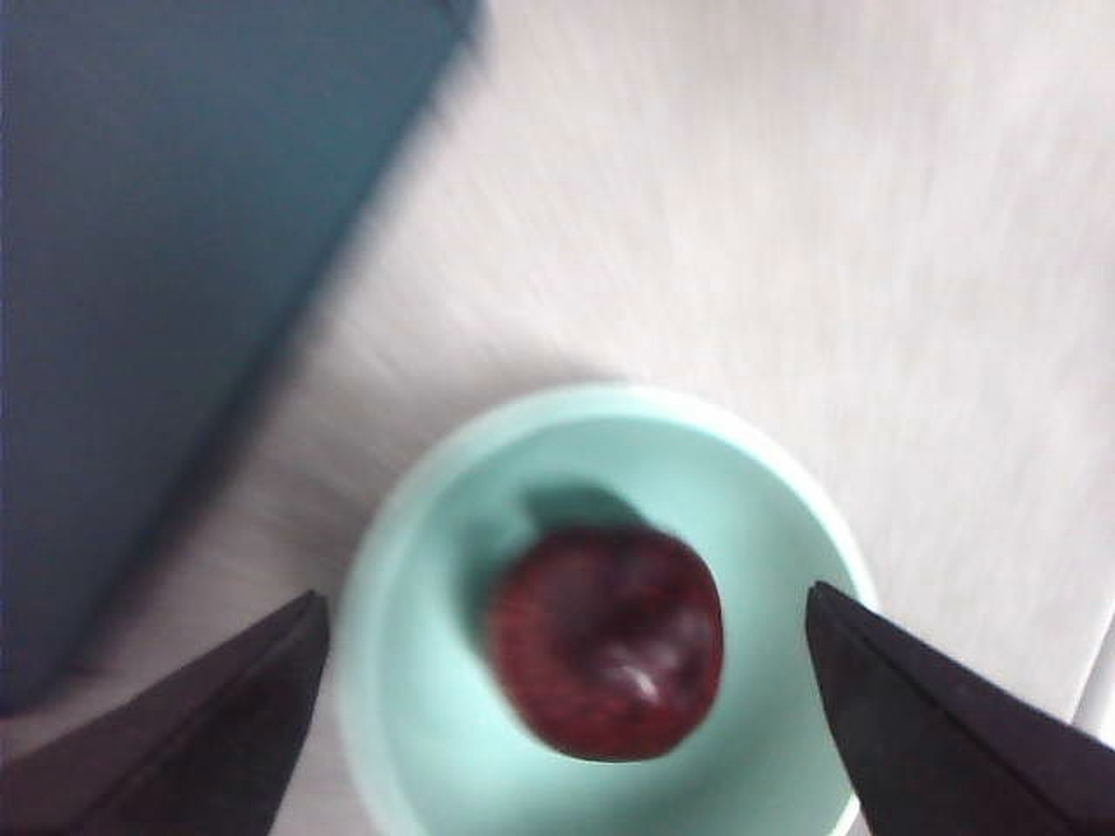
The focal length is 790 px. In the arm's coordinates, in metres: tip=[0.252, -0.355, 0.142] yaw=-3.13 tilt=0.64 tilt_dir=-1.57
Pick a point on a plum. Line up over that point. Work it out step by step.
Plum: pixel (605, 643)
Where the gripper would land: (573, 622)
Gap right in the picture ≈ 0.007 m
Gap up in the picture ≈ -0.004 m
Picture right, in the arm's axes = (cos(yaw), sin(yaw)) = (cos(-3.13), sin(-3.13)) = (-1.000, -0.012)
Picture up, in the arm's axes = (-sin(yaw), cos(yaw)) = (0.012, -1.000)
Move = gap right * picture right + gap up * picture up = 0.007 * (-1.000, -0.012) + (-0.004) * (0.012, -1.000) = (-0.007, 0.004) m
Target = tip + move = (0.252, -0.355) + (-0.007, 0.004) = (0.245, -0.351) m
Distance to move = sqrt((-0.007)^2 + 0.004^2) = 0.008 m
Lined up to begin with (within 0.02 m)? 0.008 < 0.02, so yes
